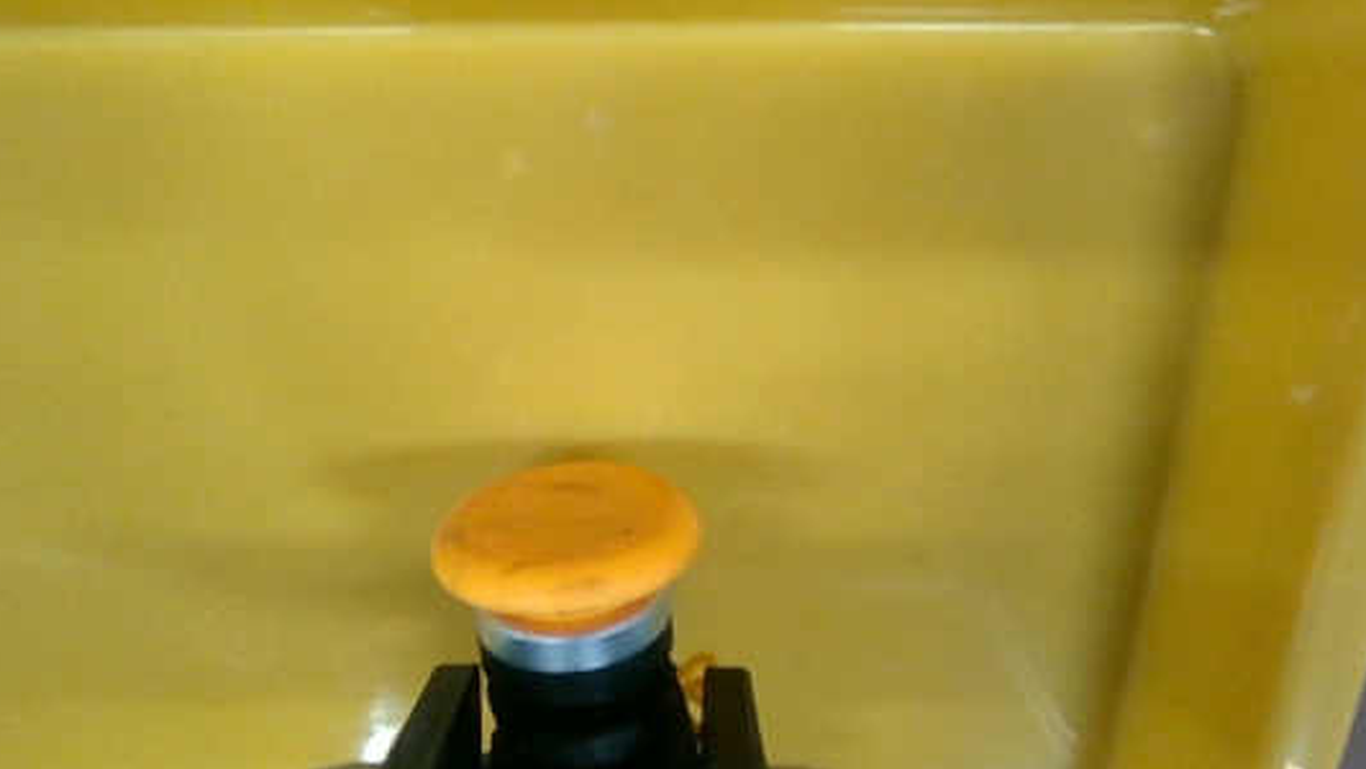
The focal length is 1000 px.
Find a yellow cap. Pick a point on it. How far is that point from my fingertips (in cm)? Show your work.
Where the fingertips would meet: pixel (597, 729), depth ≈ 16.4 cm
Yellow cap: pixel (562, 549), depth ≈ 13.9 cm
Forward = object depth - fingertip depth = 13.9 - 16.4 = -2.5 cm
Right of the fingertips ≈ -0.3 cm
Down from the fingertips ≈ -3.4 cm
Distance = √(forward² + right² + down²) = √((-2.5)² + (-0.3)² + (-3.4)²) = 4.2 cm
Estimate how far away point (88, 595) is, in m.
0.185
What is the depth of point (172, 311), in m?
0.166
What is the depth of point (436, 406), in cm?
17.4
